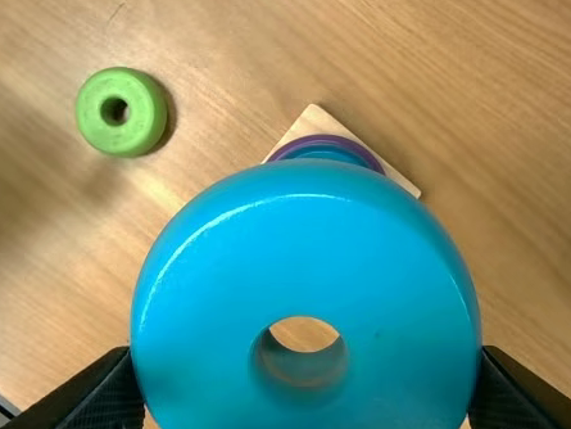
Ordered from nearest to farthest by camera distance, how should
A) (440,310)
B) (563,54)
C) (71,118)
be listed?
(440,310) < (563,54) < (71,118)

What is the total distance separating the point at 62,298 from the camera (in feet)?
1.10

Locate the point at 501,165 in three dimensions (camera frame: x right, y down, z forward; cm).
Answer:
(13.3, -3.0, 30.0)

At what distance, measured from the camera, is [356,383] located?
0.09 meters

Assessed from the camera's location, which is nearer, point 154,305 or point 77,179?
point 154,305

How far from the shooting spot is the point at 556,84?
11.42 inches

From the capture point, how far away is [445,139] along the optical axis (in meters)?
0.30

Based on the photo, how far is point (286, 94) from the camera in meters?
0.30

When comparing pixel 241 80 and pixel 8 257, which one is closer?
pixel 241 80

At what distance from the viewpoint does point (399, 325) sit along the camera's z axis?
0.272 ft

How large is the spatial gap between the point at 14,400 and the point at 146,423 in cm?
9.3

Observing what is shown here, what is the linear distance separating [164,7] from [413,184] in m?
0.19

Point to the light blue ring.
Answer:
(190, 334)

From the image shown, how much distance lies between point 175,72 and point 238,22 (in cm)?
4.9

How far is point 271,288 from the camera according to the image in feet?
0.27

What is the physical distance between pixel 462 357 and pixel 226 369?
0.04m

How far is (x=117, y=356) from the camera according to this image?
89 millimetres

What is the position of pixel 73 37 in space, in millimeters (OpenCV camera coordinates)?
(-131, -110, 308)
